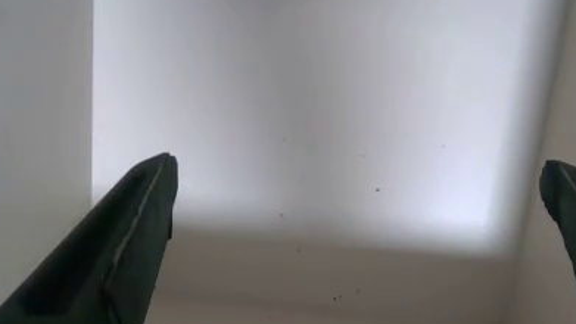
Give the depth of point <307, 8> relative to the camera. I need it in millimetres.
307

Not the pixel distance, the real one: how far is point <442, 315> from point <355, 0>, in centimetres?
22.9

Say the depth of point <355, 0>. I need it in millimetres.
304

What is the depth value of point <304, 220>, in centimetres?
32.8

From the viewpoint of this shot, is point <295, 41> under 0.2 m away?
no

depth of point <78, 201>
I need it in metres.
0.308

